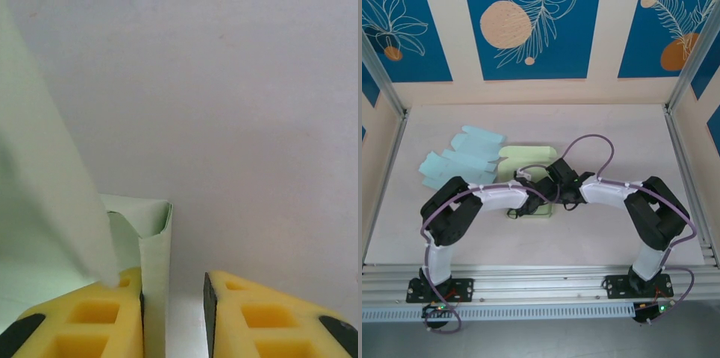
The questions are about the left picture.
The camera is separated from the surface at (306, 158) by 9.4 cm.
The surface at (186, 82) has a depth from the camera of 10.4 cm.
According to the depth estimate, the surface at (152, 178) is 11.1 cm from the camera.
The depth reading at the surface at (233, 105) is 10.0 cm.
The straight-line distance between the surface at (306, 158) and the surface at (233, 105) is 2.9 cm.
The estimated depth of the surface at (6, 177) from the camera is 11.0 cm.
